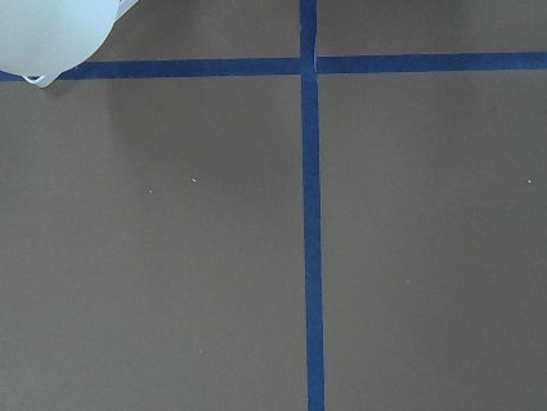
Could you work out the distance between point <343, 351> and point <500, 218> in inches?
4.7
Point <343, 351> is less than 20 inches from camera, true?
yes
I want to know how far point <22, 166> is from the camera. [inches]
13.3
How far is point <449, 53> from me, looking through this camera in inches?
13.5
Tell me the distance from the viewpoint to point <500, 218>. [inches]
13.7
